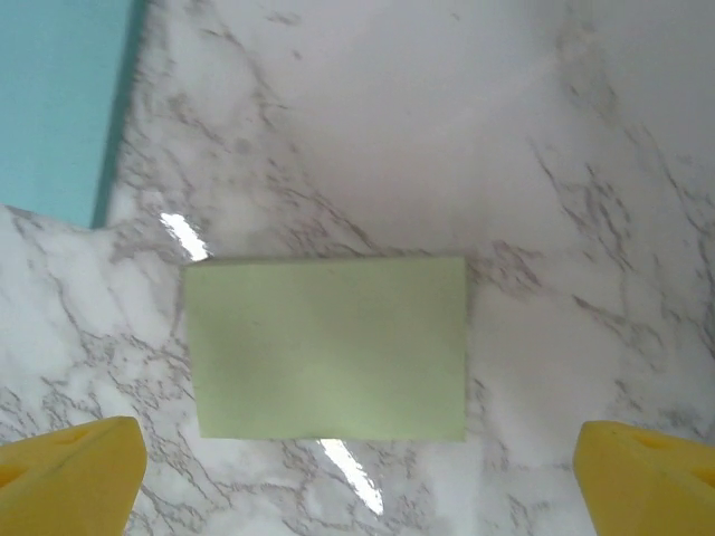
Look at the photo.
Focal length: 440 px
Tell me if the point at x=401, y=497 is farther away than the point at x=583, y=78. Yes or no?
Yes.
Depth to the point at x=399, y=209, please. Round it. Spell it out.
Twelve centimetres.
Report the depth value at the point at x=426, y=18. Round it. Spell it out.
Eleven centimetres.
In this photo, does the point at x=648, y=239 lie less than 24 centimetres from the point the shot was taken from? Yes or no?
Yes.
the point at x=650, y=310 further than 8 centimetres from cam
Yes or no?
Yes.
